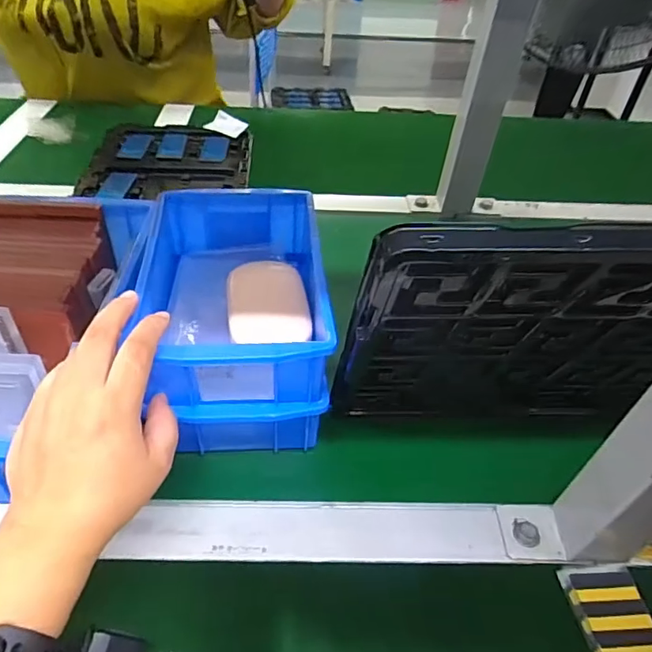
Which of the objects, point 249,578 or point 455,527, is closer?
point 249,578

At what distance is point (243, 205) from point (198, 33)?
60.7 centimetres

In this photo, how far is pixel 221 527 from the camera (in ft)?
1.14

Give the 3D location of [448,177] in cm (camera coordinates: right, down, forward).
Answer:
(14.8, -17.9, 64.0)

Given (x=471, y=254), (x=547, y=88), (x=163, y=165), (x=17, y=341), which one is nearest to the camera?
(x=471, y=254)

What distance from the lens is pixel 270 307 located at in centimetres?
44.2

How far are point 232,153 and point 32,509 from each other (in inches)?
23.32

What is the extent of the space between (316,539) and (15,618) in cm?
18.4

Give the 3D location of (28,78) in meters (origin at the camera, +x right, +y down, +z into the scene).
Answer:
(-0.482, -0.400, 0.826)

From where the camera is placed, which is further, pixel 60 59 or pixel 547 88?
pixel 547 88

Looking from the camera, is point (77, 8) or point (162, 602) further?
point (77, 8)

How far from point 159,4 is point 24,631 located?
863mm

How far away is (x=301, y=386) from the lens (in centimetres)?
34.2

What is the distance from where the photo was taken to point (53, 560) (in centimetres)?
23.8

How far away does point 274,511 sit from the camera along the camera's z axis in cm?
35.9

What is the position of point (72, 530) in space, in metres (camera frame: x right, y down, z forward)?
(-0.126, 0.102, 0.245)

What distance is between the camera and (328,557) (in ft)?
1.10

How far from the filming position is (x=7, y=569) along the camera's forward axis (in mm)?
232

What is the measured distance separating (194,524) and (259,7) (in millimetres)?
790

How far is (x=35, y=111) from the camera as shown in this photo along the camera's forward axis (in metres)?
0.81

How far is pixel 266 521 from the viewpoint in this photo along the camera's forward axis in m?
0.35

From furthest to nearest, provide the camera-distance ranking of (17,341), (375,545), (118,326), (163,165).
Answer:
(163,165) → (17,341) → (375,545) → (118,326)

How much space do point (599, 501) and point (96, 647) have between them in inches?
11.66
